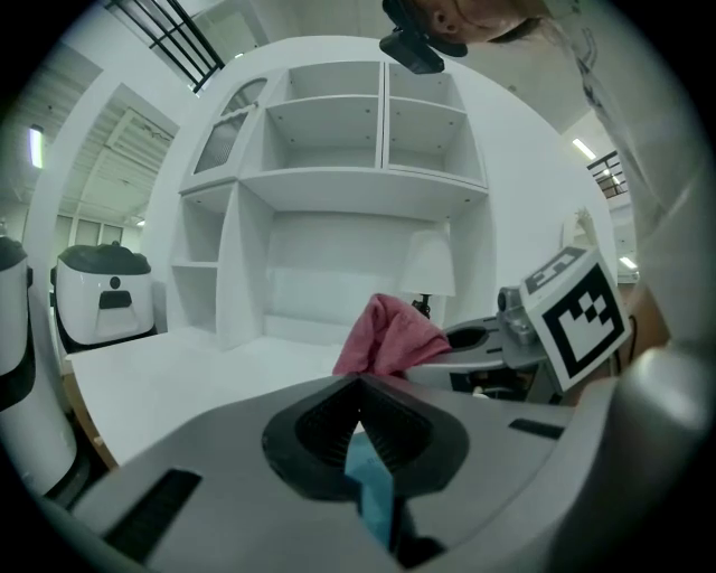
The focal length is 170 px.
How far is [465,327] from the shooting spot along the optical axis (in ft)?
0.536

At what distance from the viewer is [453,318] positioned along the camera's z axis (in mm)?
535

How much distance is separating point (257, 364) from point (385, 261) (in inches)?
20.92

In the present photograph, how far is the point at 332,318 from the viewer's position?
2.079 feet

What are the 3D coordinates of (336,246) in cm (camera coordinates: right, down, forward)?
(-8.6, -15.6, 63.5)

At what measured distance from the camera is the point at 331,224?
63.4 centimetres

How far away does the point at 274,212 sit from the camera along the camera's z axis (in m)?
0.629

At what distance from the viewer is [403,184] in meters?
0.392

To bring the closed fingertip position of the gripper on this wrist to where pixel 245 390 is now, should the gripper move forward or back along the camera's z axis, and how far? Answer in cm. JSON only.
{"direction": "forward", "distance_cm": 16.0}

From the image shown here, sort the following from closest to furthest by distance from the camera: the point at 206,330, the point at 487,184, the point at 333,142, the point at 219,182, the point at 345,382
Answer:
the point at 345,382 < the point at 487,184 < the point at 219,182 < the point at 206,330 < the point at 333,142

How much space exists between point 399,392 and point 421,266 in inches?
14.98

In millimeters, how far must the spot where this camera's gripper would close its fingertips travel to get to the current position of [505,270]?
426

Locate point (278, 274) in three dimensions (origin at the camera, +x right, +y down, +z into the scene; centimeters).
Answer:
(-32.7, -5.1, 64.7)

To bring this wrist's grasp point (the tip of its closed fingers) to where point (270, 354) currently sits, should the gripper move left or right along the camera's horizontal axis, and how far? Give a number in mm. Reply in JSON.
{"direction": "left", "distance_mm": 275}

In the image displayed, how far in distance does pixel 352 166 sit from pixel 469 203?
1.554ft

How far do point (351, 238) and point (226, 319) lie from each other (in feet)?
1.662

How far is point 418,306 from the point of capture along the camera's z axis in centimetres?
46.2

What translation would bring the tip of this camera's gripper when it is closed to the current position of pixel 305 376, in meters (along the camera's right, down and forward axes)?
(-0.134, 0.161, 0.259)

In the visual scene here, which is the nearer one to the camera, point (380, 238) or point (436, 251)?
point (436, 251)

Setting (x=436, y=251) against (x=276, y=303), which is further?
(x=276, y=303)

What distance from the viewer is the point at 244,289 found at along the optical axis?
0.501m

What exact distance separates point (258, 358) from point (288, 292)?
29.2 cm

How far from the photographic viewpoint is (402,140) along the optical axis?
1.749ft

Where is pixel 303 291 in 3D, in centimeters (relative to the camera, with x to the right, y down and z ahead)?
(-21.4, 1.6, 64.3)

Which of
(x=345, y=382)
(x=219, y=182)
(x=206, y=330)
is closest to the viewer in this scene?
(x=345, y=382)

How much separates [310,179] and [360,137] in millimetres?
364

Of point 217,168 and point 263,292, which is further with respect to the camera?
point 263,292
